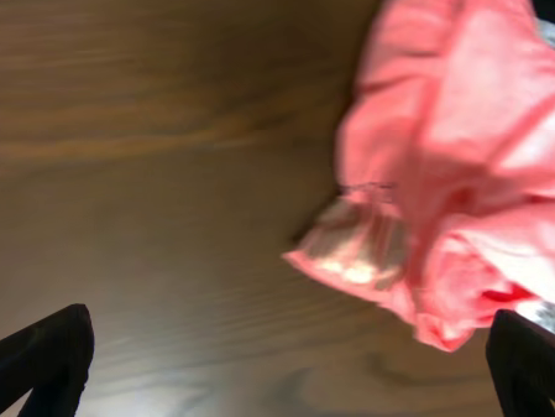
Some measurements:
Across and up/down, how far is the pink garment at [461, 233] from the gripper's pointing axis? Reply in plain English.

Move 95 mm to the right and 42 mm down.

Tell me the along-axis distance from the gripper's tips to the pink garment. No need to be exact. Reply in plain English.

122 mm in the pointing direction.

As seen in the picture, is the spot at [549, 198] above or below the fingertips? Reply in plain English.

In the picture, the spot at [549, 198] is above the fingertips.

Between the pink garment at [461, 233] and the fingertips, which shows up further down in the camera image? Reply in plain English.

In the camera image, the fingertips appear further down.

